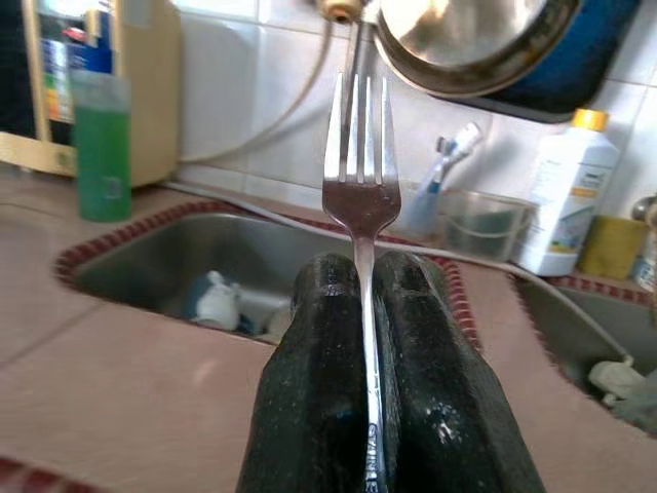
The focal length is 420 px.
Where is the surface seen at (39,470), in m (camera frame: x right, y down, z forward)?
(-0.140, 0.110, 0.197)

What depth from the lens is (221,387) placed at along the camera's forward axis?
0.267 m

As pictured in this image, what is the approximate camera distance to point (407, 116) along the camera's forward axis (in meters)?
0.620

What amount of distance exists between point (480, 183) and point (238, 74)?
413mm

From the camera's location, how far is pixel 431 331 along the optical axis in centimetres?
6.6

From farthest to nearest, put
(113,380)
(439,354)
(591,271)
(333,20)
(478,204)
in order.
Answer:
1. (591,271)
2. (478,204)
3. (333,20)
4. (113,380)
5. (439,354)

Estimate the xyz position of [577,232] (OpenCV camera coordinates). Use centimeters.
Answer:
(33.0, -1.3, 55.0)

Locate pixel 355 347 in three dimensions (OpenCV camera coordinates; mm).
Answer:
(4, 17, 66)

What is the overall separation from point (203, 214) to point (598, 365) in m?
0.610

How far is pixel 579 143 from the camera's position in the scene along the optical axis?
51.0 cm

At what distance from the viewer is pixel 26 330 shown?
0.288 m

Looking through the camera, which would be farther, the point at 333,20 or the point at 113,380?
the point at 333,20

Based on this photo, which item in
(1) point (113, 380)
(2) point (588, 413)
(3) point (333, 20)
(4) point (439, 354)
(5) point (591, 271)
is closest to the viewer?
(4) point (439, 354)

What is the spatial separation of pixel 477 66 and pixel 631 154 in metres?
0.271

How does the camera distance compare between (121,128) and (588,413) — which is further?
(121,128)

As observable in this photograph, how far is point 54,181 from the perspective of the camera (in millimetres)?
596

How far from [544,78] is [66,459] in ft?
2.012

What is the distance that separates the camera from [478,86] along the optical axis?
546 millimetres

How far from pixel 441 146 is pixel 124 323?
42.5 centimetres

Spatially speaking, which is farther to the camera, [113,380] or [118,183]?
[118,183]

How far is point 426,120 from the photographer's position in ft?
2.027

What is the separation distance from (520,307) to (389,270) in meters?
0.429

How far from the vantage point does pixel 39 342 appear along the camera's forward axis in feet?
0.915
